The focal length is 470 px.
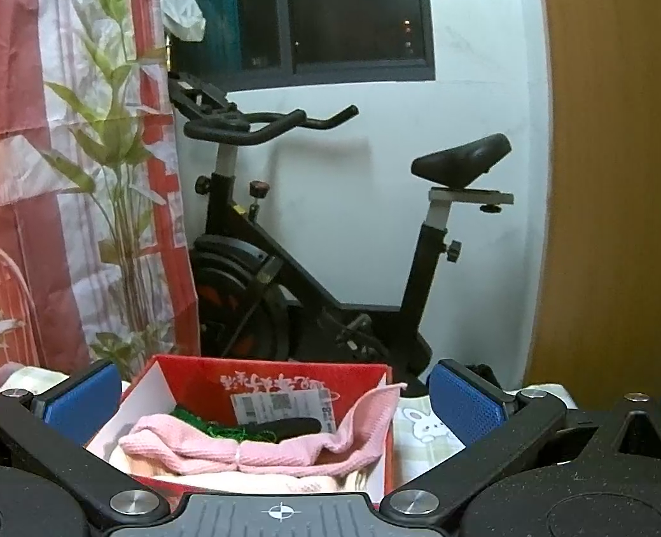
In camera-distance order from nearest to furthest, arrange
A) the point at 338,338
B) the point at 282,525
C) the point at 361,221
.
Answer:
the point at 282,525 < the point at 338,338 < the point at 361,221

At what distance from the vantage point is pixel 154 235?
111.7 centimetres

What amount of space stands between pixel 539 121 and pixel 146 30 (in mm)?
1001

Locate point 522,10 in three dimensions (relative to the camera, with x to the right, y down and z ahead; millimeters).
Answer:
(556, -704, 1109)

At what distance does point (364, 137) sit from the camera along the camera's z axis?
1.398m

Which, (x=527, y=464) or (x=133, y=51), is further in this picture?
(x=133, y=51)

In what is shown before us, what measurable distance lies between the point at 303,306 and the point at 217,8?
46.72 inches

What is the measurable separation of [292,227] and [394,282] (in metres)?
0.375

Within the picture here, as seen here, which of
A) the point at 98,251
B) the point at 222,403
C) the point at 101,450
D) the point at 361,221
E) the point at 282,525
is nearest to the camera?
the point at 282,525

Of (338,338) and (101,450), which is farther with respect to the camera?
(338,338)

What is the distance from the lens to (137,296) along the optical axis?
108.1cm

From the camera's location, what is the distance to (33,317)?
2.611 feet

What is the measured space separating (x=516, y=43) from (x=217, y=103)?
873mm

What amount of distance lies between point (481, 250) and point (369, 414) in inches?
39.92

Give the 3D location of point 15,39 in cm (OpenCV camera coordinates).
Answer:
(-57.3, -42.7, 66.4)

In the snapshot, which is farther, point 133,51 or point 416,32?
point 416,32

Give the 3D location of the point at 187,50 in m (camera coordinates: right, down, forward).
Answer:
(-0.529, -0.830, 1.618)

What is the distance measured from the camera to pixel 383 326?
1.235 meters

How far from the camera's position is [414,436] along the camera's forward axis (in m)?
0.628

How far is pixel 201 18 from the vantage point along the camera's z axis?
147.7 cm

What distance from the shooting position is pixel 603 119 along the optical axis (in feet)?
2.088

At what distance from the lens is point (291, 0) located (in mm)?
1446

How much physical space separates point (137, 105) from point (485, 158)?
796 millimetres
